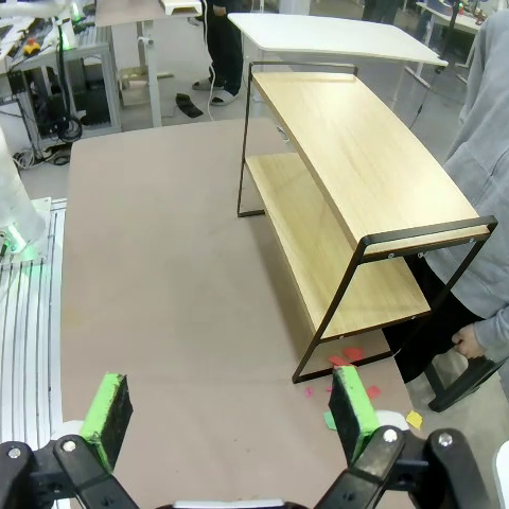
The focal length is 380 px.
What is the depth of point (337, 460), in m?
0.534
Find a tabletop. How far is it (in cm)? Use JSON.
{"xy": [167, 276], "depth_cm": 75.5}
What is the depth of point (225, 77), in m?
2.536
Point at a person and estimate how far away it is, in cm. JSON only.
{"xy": [471, 341], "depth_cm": 72.3}
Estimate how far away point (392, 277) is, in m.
0.557
